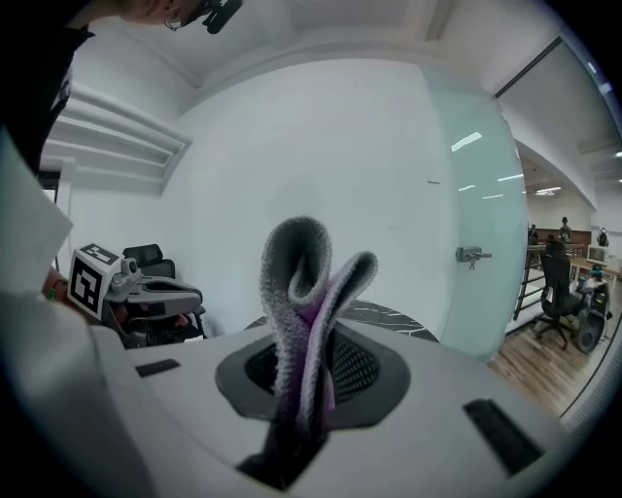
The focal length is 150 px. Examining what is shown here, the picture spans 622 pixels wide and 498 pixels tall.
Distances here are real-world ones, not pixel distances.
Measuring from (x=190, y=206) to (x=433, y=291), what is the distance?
1860mm

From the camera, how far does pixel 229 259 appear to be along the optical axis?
3.096 feet

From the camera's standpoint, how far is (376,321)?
597 mm

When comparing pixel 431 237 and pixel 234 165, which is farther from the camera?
pixel 234 165

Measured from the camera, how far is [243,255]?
920mm

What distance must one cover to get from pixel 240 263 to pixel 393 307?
1.020m

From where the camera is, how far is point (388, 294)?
2.587ft

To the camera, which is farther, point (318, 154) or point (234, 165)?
point (234, 165)

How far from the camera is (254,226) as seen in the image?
34.77 inches

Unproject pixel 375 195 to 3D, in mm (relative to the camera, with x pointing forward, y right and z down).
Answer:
(748, 337, -291)

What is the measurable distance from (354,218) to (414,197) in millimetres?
371

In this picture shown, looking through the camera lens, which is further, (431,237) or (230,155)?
(230,155)

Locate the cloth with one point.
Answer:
[306, 293]

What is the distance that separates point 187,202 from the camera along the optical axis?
3.200ft

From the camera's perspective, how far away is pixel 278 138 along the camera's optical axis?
792 millimetres

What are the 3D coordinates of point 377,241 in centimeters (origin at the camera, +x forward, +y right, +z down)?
(77.3, 34.9, -3.4)

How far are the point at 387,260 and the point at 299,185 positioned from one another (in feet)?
2.156

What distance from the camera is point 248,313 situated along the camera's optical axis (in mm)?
966
